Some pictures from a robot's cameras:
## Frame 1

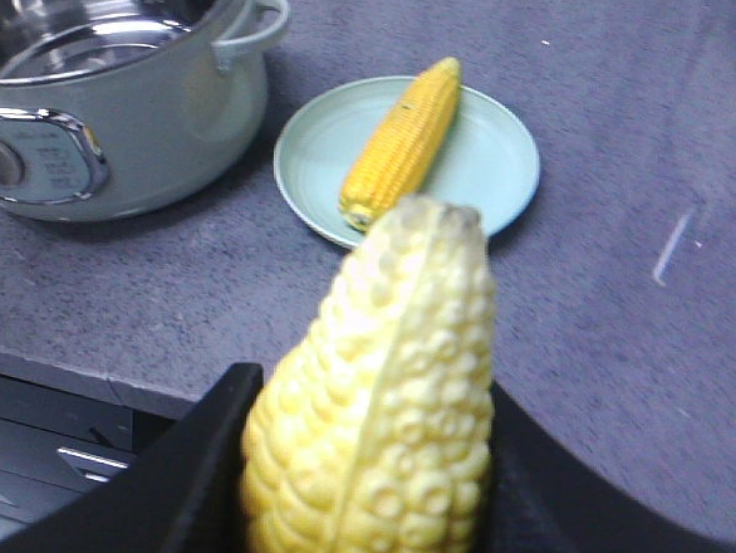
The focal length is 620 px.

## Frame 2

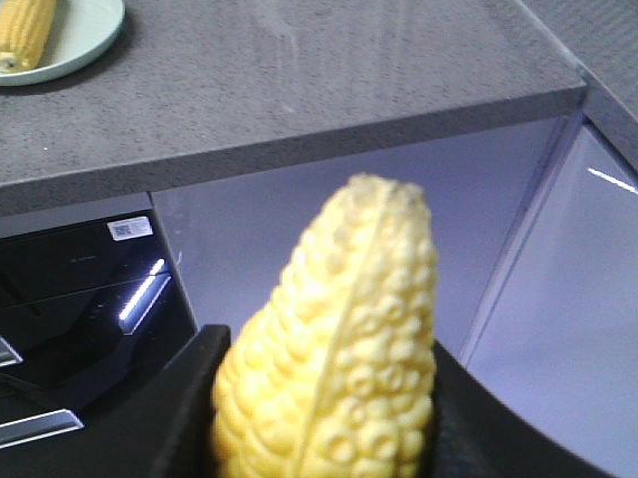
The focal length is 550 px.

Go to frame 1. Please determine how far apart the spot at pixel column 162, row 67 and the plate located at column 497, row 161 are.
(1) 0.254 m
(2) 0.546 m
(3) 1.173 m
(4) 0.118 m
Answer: (1)
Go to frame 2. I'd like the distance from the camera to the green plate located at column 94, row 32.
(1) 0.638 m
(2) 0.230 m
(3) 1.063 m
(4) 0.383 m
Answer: (1)
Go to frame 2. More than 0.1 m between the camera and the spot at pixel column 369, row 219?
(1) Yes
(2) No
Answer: (2)
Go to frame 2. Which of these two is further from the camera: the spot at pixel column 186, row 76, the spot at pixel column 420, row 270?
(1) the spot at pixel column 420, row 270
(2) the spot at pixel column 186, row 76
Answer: (2)
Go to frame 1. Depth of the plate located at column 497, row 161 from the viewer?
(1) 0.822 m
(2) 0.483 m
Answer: (2)
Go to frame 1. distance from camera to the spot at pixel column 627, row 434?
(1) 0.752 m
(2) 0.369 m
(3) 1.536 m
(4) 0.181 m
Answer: (2)
